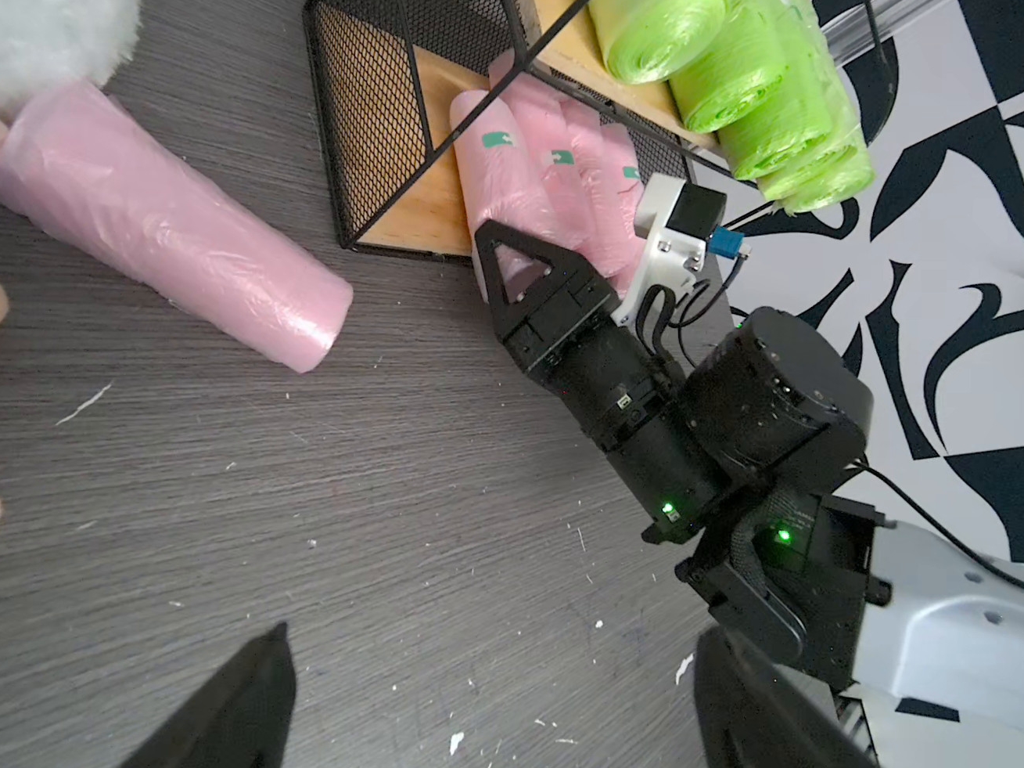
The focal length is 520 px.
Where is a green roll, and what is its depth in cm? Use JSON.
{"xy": [661, 7], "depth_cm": 20.7}
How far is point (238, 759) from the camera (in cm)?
8.4
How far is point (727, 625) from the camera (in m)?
0.263
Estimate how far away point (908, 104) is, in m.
0.616
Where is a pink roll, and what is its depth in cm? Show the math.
Pixel: (82, 170)
Edge pixels: (141, 281), (208, 180)
Apparent size = √((208 - 141)² + (281 - 180)²) = 121 px
True size ≈ 4.9 cm
Depth = focal length · true size / apparent size = 520 · 4.9 / 121 = 21.1 cm
